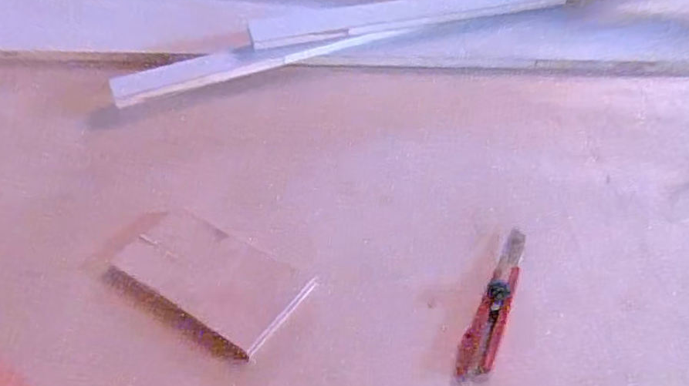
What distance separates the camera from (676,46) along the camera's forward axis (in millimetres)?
780

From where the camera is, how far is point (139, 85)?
2.626ft

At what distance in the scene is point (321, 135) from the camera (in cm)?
75.0

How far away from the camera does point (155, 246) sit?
58.5 centimetres

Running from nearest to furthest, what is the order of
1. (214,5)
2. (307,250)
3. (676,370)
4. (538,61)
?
(676,370) → (307,250) → (538,61) → (214,5)

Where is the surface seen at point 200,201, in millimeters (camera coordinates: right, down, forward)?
(-175, 10, 660)

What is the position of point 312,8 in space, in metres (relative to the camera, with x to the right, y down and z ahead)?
(-0.054, -0.317, 0.931)

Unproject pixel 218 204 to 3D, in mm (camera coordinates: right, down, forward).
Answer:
(-153, 14, 657)

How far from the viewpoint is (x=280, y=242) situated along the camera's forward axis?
59.3 centimetres

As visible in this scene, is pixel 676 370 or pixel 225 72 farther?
pixel 225 72

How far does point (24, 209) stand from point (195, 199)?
0.627 feet

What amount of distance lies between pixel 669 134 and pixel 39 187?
30.89 inches

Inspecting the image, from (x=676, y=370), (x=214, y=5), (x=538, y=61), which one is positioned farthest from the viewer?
(x=214, y=5)

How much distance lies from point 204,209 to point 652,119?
574 mm

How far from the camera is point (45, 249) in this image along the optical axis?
570mm

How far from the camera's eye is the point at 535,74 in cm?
76.6

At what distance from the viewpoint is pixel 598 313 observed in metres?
0.51

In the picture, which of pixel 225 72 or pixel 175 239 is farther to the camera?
pixel 225 72

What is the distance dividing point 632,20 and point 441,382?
66.0cm

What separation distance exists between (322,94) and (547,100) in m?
0.32

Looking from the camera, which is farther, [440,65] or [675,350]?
[440,65]

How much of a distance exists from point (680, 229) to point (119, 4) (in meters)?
1.01

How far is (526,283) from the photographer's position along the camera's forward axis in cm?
52.7
